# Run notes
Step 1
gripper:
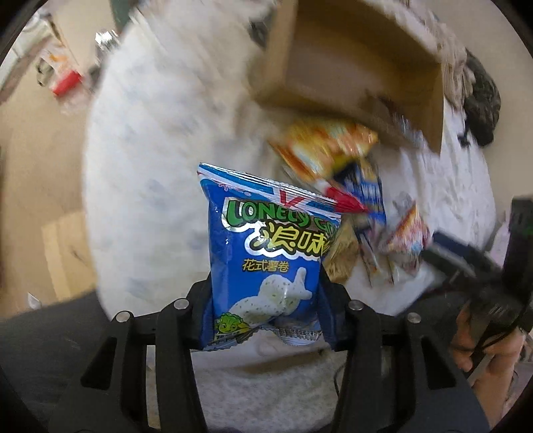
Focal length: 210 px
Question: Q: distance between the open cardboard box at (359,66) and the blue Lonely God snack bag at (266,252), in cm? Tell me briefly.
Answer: Somewhere around 35.1cm.

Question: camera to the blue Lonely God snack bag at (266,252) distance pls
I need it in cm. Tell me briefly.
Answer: The camera is 8.8cm from the blue Lonely God snack bag at (266,252).

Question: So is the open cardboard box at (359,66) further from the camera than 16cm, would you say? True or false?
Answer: True

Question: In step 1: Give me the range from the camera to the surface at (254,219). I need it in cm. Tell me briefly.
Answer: 9.1cm.

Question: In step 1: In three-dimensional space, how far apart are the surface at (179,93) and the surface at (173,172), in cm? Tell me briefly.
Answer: That's roughly 10.5cm.

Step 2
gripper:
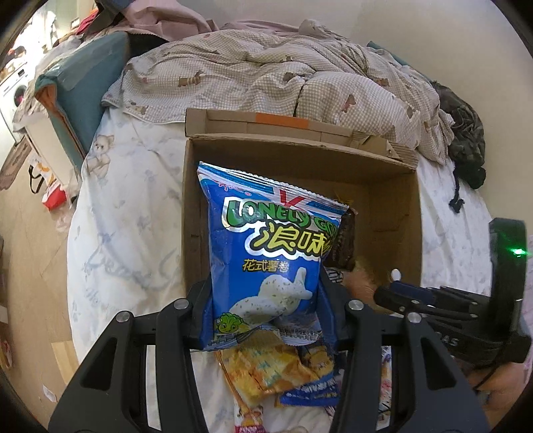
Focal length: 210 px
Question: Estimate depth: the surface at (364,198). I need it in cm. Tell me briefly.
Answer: Approximately 31.0cm.

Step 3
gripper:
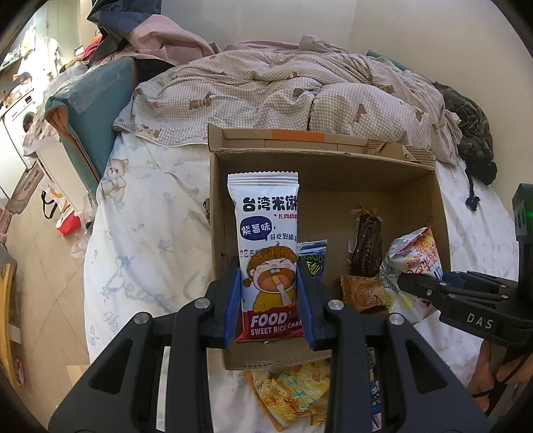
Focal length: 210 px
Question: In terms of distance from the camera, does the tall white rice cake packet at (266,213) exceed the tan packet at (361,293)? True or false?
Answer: False

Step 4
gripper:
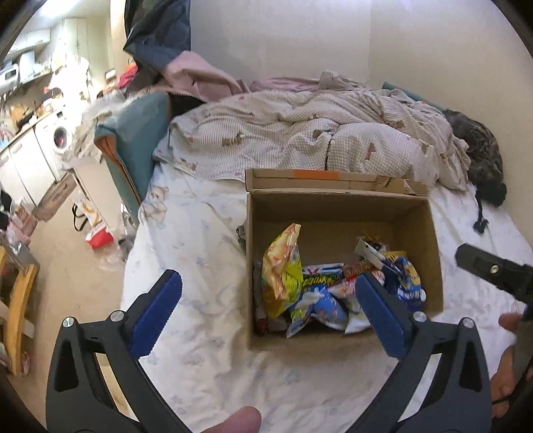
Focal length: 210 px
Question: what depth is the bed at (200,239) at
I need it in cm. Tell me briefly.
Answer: Somewhere near 38.7cm.

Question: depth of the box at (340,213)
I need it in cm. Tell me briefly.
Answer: Depth: 30.8cm.

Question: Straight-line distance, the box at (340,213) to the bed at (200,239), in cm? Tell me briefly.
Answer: 26.4cm

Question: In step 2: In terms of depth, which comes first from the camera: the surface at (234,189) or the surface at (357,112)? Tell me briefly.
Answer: It looks like the surface at (234,189) is nearer.

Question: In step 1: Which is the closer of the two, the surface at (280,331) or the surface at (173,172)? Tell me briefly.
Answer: Looks like the surface at (280,331).

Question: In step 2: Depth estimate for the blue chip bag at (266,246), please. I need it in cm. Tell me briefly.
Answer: Approximately 8.9cm.

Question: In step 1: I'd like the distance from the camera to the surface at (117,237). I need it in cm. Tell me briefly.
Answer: Close to 17.2cm.

